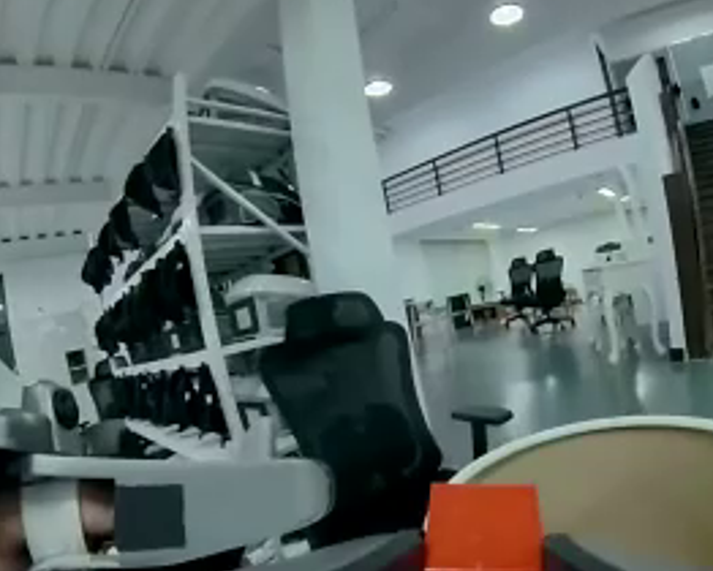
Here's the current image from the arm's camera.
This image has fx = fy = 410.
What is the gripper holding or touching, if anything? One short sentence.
The gripper appears to be holding an orange-red block.

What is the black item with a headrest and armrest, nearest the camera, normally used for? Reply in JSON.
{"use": "sitting on"}

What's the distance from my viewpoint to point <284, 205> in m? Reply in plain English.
Point <284, 205> sits about 1.69 meters away.

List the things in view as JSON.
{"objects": ["office chairs", "shelving rack", "black items on shelves", "storage bin", "pillar", "railing", "ceiling lights", "stairs", "orange-red block", "round tan surface with a pale rim"]}

